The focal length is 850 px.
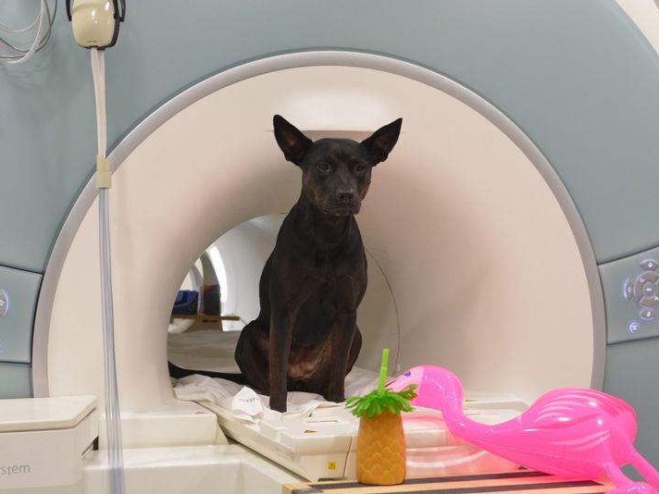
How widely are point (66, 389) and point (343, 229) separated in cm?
65

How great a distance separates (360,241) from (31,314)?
2.36 ft

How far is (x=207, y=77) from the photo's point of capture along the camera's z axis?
5.28 feet

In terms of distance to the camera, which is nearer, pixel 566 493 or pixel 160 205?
pixel 566 493

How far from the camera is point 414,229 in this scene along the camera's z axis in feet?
6.80

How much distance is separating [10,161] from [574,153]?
1109mm

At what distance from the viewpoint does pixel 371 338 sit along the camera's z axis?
8.31 feet

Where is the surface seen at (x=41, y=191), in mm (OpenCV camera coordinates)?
(-522, -101, 1536)

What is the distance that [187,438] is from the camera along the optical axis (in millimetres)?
1611

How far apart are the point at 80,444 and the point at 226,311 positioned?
2.28m

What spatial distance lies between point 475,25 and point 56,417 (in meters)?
1.09

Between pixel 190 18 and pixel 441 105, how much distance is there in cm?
53

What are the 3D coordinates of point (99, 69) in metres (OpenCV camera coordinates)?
(-0.41, -0.32, 1.53)

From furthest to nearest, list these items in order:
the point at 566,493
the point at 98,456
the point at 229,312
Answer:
the point at 229,312 > the point at 98,456 > the point at 566,493

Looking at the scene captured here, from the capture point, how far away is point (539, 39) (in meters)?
1.76

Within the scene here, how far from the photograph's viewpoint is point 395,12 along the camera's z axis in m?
1.70

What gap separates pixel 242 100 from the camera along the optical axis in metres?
1.64

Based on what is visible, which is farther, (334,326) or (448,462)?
(334,326)

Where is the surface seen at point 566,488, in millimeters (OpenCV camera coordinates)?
(344, 351, 1237)

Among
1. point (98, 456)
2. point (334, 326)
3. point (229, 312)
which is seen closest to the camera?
point (98, 456)

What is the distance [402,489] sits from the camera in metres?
1.21

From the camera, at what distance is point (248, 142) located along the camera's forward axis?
66.5 inches
